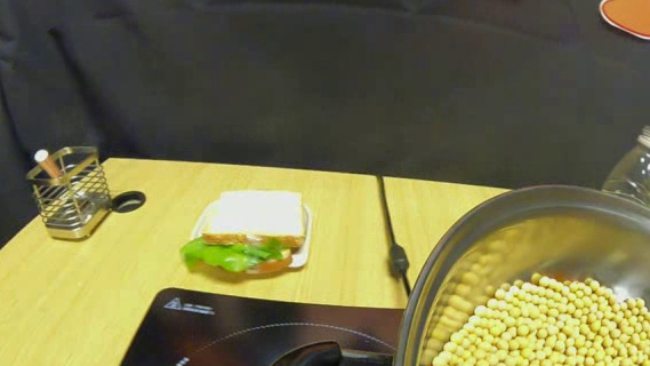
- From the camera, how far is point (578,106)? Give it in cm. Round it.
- ~48 cm.
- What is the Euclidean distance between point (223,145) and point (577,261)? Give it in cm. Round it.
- ~56 cm.
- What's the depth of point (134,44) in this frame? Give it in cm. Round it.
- ~52 cm.
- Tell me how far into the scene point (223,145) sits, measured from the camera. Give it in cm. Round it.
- ~61 cm.
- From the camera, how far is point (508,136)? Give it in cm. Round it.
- ~53 cm.
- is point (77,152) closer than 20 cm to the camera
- Nope.
